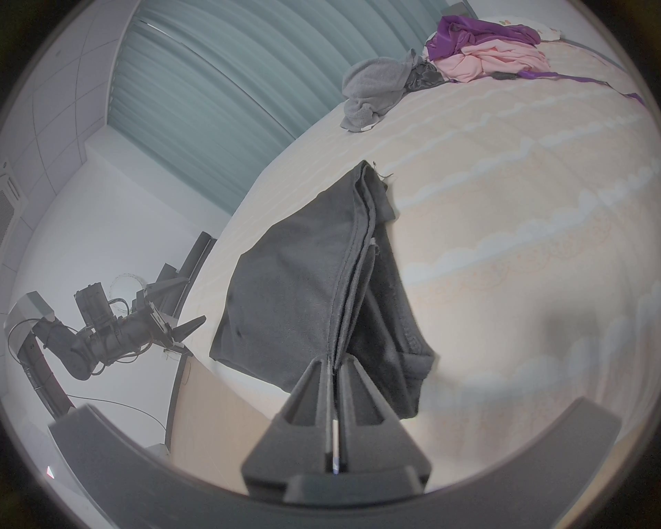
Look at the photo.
Q: Let me know the depth of the spot at 314,289. In centimetres, please. Format: JSON
A: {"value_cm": 15.2}
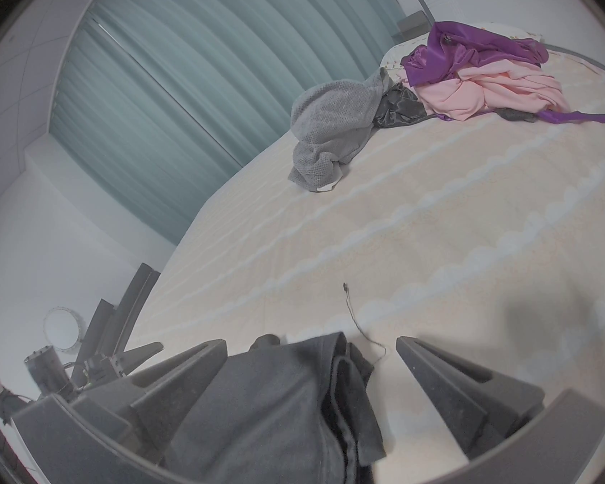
Q: Let me know the depth of the spot at 251,273. In centimetres, please. Format: JSON
A: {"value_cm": 26.4}
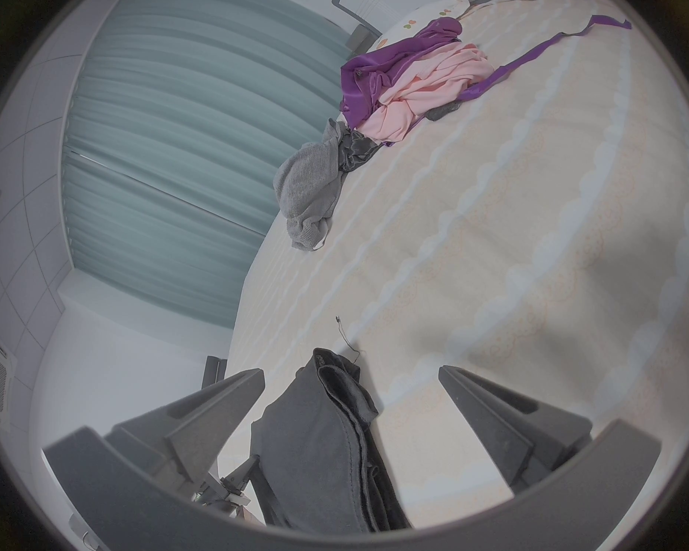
Q: Let me know the depth of the spot at 221,253. In centimetres, please. Format: JSON
A: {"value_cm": 168.3}
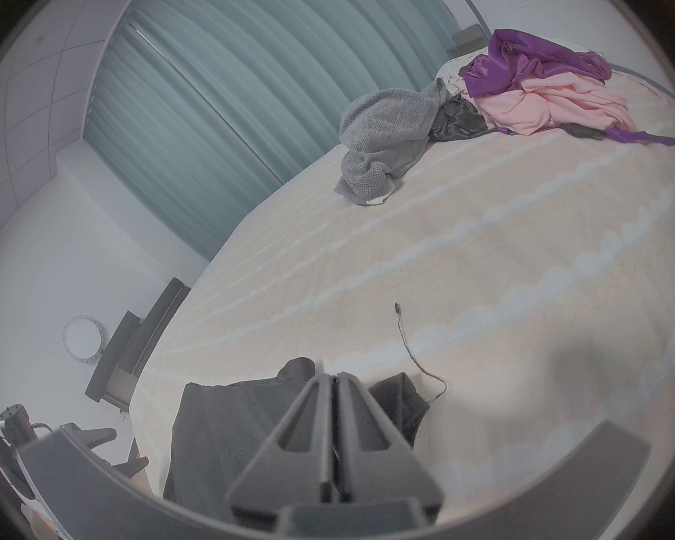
Q: Let me know the depth of the spot at 168,301. In centimetres, please. Format: JSON
A: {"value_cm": 180.0}
